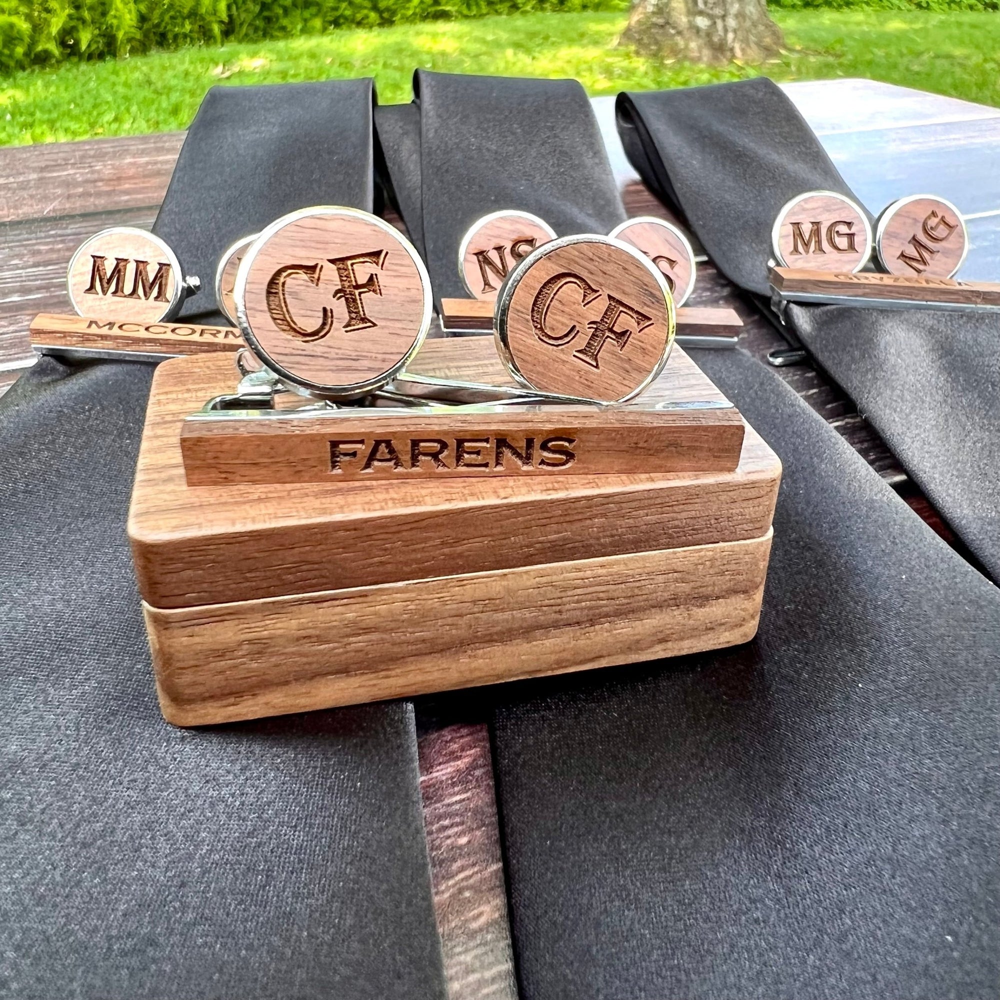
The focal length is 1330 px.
Prompt: How much distance separates the camera from the round wooden cufflink at [333, 300]?
Response: I'd say 14.5 centimetres.

Prompt: teleop here, will the round wooden cufflink at [333, 300] fit between the pads at 0.8 centimetres open?
Response: No.

Prompt: Tell me the distance between the wooden gift box at [429, 568] and the round wooden cufflink at [333, 300].
Response: The distance is about 3.1 centimetres.

